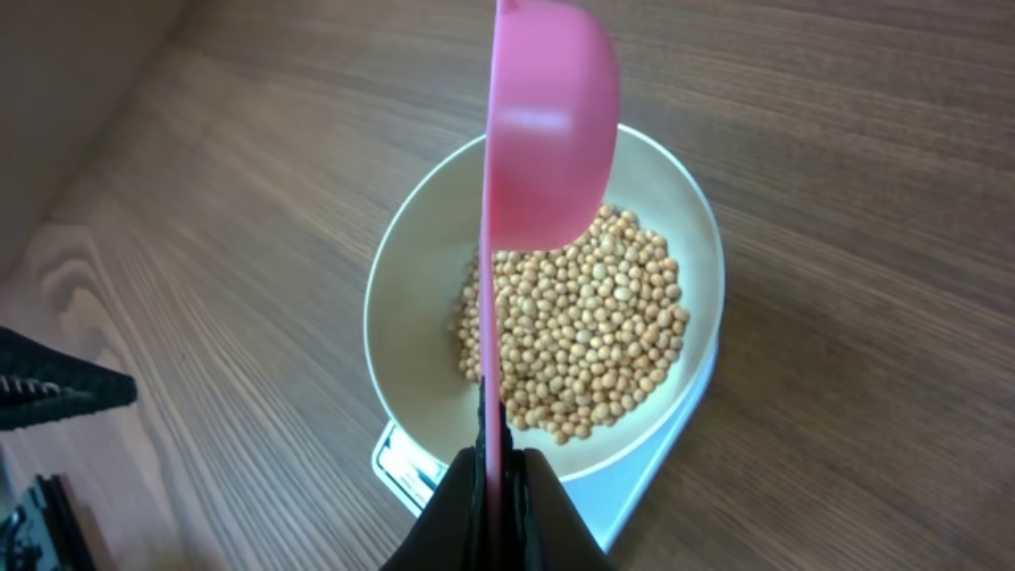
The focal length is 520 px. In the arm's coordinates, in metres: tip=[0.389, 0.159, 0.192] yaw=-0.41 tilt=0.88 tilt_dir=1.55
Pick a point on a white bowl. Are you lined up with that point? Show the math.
White bowl: pixel (428, 395)
Where the gripper would land if lowered straight down: (662, 480)
Error right in the picture ≈ -0.100 m
Error up in the picture ≈ 0.039 m
Picture right, in the arm's axes = (cos(yaw), sin(yaw)) = (cos(-0.41), sin(-0.41)) = (0.917, -0.399)
Picture up, in the arm's axes = (-sin(yaw), cos(yaw)) = (0.399, 0.917)
Move = error right × picture right + error up × picture up = -0.100 × (0.917, -0.399) + 0.039 × (0.399, 0.917) = (-0.076, 0.076) m
New position = tip + move = (0.389, 0.159) + (-0.076, 0.076) = (0.313, 0.235) m
Length of the move = √((-0.076)² + 0.076²) = 0.107 m
Lined up (within 0.02 m)? 0.107 ≥ 0.02, so no
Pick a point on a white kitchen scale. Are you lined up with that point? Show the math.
White kitchen scale: pixel (608, 492)
Where the gripper would land if lowered straight down: (662, 480)
Error right in the picture ≈ -0.024 m
Error up in the picture ≈ -0.006 m
Picture right, in the arm's axes = (cos(yaw), sin(yaw)) = (cos(-0.41), sin(-0.41)) = (0.917, -0.399)
Picture up, in the arm's axes = (-sin(yaw), cos(yaw)) = (0.399, 0.917)
Move = error right × picture right + error up × picture up = -0.024 × (0.917, -0.399) + (-0.006) × (0.399, 0.917) = (-0.024, 0.004) m
New position = tip + move = (0.389, 0.159) + (-0.024, 0.004) = (0.365, 0.163) m
Length of the move = √((-0.024)² + 0.004²) = 0.024 m
Lined up (within 0.02 m)? 0.024 ≥ 0.02, so no
